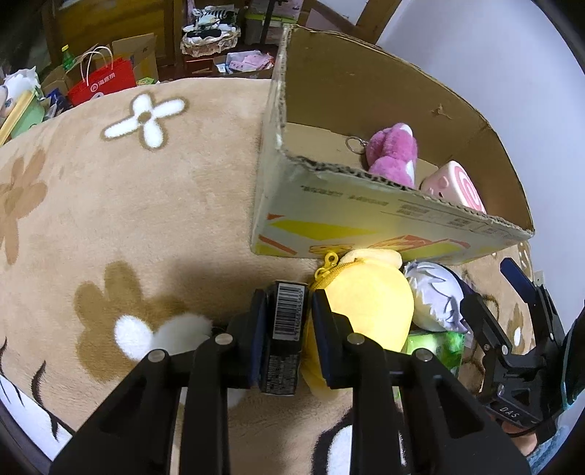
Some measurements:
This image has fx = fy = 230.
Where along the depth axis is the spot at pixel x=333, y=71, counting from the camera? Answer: roughly 14.7 cm
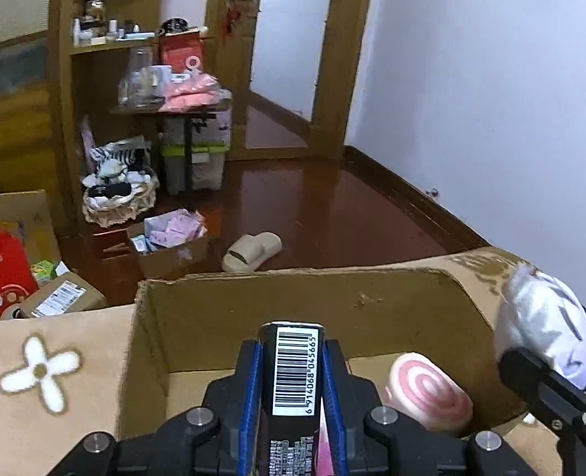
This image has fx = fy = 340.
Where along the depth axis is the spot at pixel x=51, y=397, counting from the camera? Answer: roughly 22.3 cm
